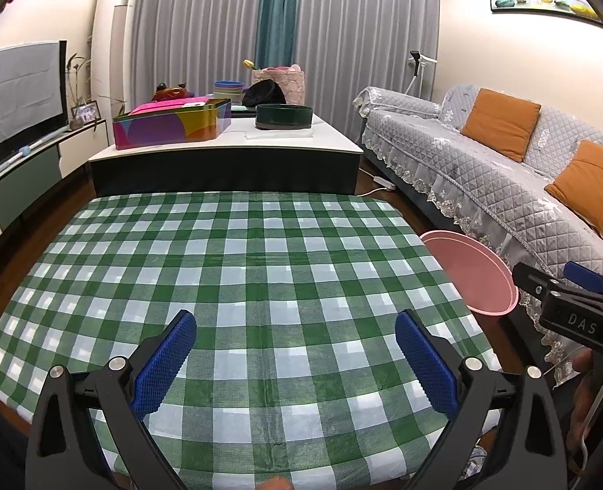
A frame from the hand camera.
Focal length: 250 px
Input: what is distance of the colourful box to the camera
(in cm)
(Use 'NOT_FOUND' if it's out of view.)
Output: 40.3
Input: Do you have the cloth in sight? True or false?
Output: True
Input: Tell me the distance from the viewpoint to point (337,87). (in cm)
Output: 192.1
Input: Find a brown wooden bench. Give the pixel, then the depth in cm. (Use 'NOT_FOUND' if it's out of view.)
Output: NOT_FOUND
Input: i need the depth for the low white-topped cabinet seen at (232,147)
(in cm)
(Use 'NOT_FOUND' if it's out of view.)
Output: 41.9
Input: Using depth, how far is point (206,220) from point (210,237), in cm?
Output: 5.1
